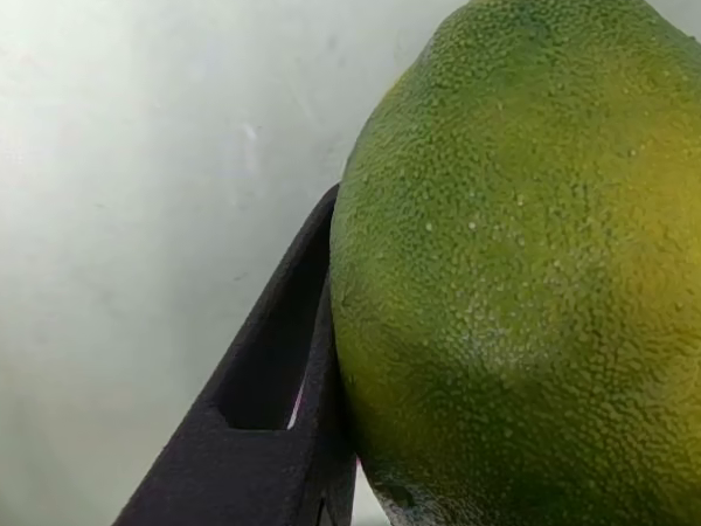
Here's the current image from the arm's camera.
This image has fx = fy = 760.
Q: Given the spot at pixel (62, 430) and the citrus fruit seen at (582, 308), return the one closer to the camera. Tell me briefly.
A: The citrus fruit seen at (582, 308) is closest.
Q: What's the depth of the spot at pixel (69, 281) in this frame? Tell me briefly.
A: Looks like 0.183 metres.
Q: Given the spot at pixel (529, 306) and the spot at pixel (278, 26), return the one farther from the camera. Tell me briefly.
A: The spot at pixel (278, 26), it's more distant.
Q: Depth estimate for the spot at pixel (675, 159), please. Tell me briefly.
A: It's 0.075 metres away.
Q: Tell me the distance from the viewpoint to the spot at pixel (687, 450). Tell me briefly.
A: I'd say 0.071 metres.
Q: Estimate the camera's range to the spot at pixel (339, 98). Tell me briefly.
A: Roughly 0.164 metres.
